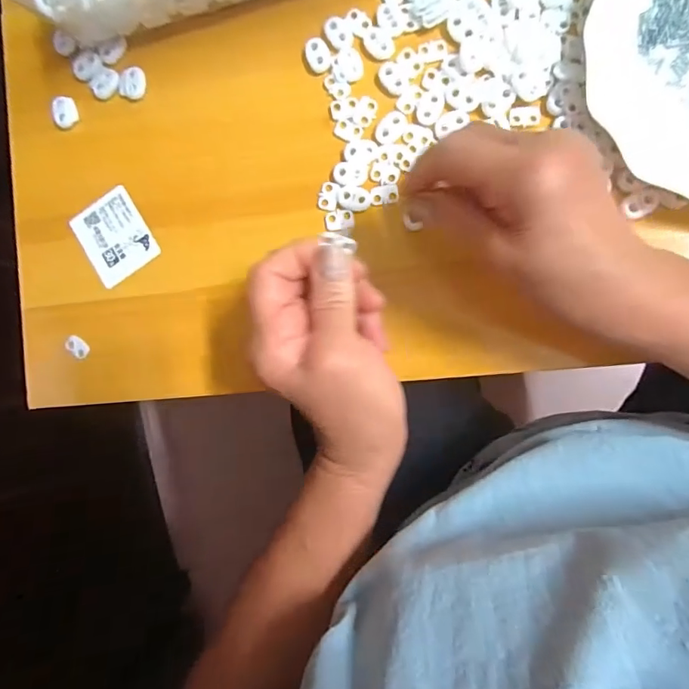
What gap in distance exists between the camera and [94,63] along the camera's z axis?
0.34 meters

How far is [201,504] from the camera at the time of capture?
86.3cm

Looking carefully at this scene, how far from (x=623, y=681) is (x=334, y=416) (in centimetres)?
14.8

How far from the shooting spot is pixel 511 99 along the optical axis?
0.991 feet

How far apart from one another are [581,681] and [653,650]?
3.0 centimetres

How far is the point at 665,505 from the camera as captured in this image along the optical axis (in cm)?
24.0

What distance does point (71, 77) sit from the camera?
350 mm

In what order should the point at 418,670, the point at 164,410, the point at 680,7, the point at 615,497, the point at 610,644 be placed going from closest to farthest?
1. the point at 610,644
2. the point at 418,670
3. the point at 615,497
4. the point at 680,7
5. the point at 164,410

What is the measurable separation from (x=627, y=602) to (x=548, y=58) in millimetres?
298

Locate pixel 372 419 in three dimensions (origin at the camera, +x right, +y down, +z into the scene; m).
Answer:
(0.014, 0.037, 0.237)

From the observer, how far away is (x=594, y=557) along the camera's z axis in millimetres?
199

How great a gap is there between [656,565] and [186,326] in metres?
0.29

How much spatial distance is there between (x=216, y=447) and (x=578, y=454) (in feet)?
2.40

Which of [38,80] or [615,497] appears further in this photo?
[38,80]

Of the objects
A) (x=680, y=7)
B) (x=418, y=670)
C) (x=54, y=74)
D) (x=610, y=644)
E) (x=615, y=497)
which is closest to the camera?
(x=610, y=644)

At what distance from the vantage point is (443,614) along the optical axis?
207 mm

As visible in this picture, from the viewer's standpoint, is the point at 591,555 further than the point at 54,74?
No

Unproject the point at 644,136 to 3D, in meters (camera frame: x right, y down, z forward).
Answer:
(0.178, -0.123, 0.283)

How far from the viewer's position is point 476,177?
8.52 inches

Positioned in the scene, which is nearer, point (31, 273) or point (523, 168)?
point (523, 168)

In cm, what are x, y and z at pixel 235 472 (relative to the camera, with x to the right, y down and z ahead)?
(-20.4, 24.0, 89.5)

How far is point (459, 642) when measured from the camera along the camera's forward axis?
0.20 meters
